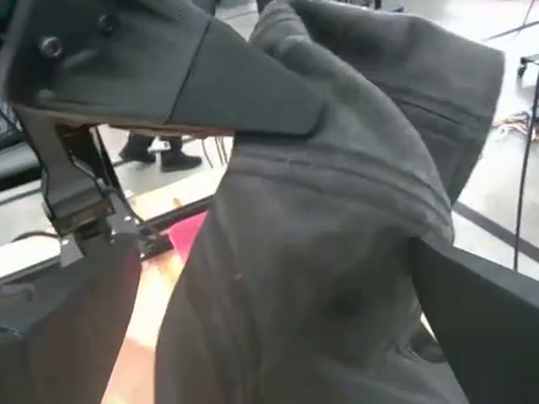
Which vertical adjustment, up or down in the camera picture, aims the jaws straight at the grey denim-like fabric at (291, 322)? Down.
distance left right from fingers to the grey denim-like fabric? Right: 0.3 centimetres.
